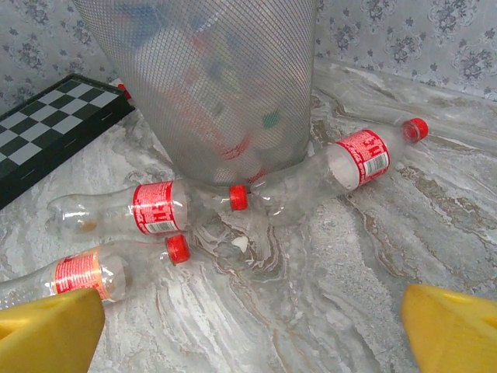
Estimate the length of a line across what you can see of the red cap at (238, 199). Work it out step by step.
Real size ≈ 3.0 cm
Edge pixels: (237, 184), (240, 210)
Apparent size = √((240 - 237)² + (210 - 184)²) = 26 px
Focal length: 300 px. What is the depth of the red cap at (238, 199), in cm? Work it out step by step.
Depth = focal length · real size / apparent size = 300 · 3.0 / 26 = 34.6 cm
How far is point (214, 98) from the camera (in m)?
0.288
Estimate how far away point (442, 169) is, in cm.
39.0
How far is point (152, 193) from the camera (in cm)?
35.0
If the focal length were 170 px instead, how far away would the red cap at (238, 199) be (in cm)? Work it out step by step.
Depth = focal length · real size / apparent size = 170 · 3.0 / 26 = 19.6 cm
